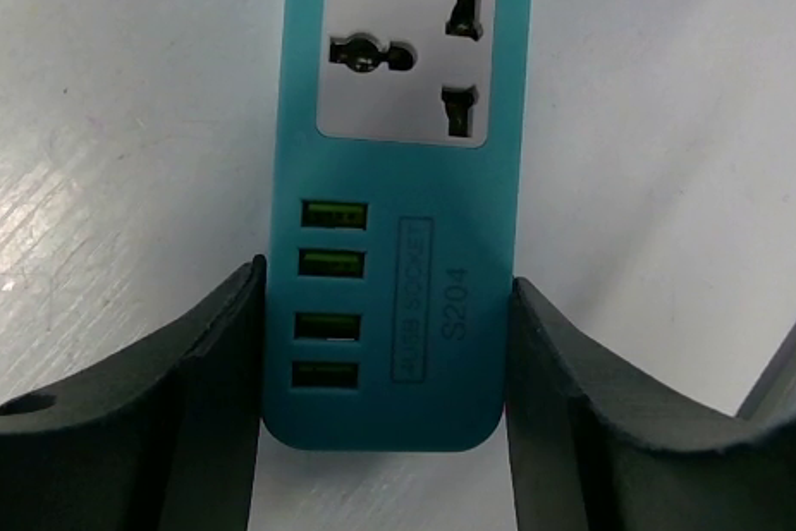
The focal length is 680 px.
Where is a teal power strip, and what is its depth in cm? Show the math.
Location: (398, 220)
Endpoints: (278, 113), (521, 129)
Size in the image = √((521 - 278)² + (129 - 113)²) = 244 px
Real size ≈ 4.8 cm
Depth = focal length · real size / size in the image = 680 · 4.8 / 244 = 13.4 cm
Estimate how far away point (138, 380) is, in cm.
8.5
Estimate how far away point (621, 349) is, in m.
0.187
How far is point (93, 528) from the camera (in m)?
0.064
